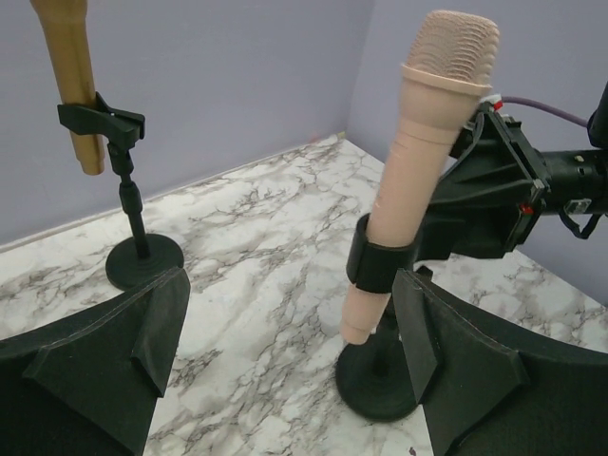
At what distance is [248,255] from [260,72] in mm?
345

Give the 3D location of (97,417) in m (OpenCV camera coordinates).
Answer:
(-0.048, 0.043, 0.085)

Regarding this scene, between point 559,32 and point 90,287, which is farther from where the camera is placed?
point 559,32

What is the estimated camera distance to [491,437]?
0.074m

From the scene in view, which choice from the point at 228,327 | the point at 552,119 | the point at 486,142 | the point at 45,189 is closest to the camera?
the point at 486,142

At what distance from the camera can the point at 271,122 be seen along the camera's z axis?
78.0cm

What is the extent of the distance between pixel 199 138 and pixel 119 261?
0.890 feet

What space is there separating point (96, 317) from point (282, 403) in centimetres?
39.5

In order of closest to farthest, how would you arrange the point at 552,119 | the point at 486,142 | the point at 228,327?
the point at 486,142 < the point at 228,327 < the point at 552,119

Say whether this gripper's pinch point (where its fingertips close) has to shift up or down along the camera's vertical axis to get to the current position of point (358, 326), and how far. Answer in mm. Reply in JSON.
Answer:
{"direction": "down", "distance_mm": 57}

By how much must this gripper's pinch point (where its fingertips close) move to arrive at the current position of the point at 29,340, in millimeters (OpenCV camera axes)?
(-52, 4, -72)

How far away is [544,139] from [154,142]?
0.671 metres

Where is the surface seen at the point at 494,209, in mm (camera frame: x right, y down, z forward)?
(161, -20, 318)

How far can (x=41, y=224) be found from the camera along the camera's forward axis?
22.80 inches

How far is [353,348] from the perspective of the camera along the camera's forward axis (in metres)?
0.491

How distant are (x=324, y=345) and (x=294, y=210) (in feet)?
0.929

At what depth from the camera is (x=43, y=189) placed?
55.2cm

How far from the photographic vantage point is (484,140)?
31.7 centimetres

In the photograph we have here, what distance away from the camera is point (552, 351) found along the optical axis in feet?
0.229

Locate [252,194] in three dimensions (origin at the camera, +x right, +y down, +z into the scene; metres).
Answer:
(-0.106, -0.074, 0.723)

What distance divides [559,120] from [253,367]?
2.038 ft

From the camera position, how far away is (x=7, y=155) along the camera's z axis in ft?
1.628

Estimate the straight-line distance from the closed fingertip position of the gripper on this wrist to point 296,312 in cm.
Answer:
40.2

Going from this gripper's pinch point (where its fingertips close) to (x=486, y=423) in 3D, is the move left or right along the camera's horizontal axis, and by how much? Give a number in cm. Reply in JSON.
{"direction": "right", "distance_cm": 4.4}

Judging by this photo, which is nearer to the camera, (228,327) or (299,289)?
(228,327)

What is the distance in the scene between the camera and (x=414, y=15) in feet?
2.382

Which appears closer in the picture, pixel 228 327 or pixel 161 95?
pixel 228 327
